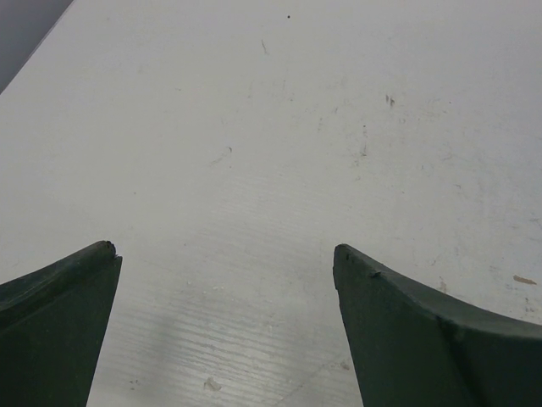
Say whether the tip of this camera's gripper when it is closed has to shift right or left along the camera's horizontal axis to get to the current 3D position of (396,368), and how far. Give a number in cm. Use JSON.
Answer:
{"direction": "right", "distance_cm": 5.0}

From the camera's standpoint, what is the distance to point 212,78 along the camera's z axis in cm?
29.9

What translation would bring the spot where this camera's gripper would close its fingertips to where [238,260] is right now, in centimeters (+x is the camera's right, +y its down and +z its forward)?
(-0.1, 1.6, 7.4)

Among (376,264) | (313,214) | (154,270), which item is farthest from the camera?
(313,214)

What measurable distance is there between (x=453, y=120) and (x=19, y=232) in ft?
1.050

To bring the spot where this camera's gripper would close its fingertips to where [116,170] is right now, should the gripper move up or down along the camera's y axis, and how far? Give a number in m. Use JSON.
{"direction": "up", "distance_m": 0.042}

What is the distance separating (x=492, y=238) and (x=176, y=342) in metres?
0.205

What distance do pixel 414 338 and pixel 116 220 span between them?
19.7 cm

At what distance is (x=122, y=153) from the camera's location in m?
0.255

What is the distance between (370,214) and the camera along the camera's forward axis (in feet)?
0.809

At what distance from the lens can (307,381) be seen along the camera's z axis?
193mm

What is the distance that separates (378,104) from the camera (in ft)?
0.976

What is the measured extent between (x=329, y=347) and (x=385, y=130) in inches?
6.51

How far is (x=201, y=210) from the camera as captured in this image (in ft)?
0.779

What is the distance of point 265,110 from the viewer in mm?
286

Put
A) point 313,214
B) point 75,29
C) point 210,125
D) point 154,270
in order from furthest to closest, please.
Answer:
point 75,29
point 210,125
point 313,214
point 154,270

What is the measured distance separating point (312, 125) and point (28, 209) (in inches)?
8.22

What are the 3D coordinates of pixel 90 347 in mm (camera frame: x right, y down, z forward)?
(-60, 48, 115)

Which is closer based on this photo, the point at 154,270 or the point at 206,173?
the point at 154,270

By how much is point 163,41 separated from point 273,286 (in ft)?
0.779

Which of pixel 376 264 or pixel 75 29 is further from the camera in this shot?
pixel 75 29

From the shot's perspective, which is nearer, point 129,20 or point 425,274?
point 425,274

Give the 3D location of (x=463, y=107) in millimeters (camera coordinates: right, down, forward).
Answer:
(151, -76, 303)

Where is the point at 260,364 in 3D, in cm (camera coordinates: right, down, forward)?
(-0.6, 8.6, 19.5)

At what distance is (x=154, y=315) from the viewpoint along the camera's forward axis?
201 millimetres

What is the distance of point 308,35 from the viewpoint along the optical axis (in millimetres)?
335

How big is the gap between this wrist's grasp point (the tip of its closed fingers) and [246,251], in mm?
79
